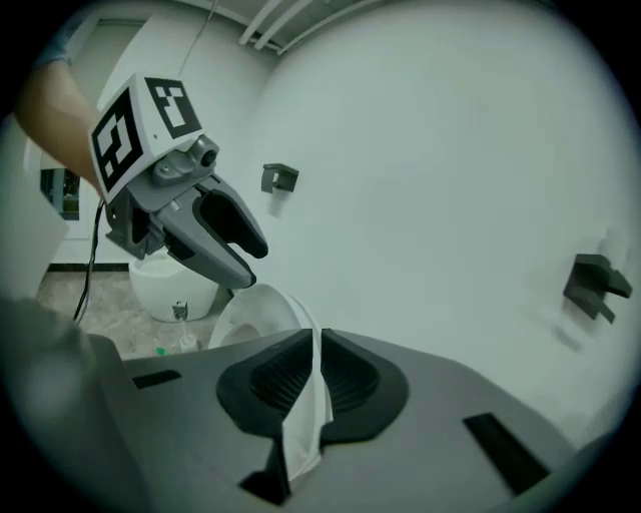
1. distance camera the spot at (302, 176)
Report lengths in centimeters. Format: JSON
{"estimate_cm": 64.1}
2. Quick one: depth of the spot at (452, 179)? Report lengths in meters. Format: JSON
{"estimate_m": 0.293}
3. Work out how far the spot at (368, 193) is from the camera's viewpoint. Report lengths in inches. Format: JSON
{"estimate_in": 17.6}
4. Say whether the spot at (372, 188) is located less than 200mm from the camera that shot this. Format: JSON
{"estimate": false}
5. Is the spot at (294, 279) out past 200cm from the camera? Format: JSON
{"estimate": false}
